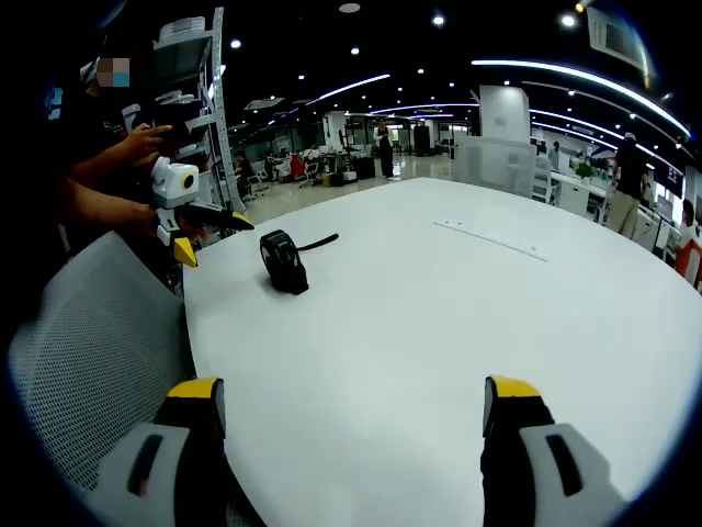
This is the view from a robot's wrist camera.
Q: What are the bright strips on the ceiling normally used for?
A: Lighting the room
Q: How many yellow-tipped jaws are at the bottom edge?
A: There are two yellow-tipped jaws at the bottom edge.
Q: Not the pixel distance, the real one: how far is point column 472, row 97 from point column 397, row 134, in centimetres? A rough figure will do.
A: ~246 centimeters.
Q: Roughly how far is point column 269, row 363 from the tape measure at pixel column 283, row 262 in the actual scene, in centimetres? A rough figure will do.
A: ~16 centimeters.
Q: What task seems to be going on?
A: Picking up an object from a table
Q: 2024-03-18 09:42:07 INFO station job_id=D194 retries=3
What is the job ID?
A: The job ID is D194.
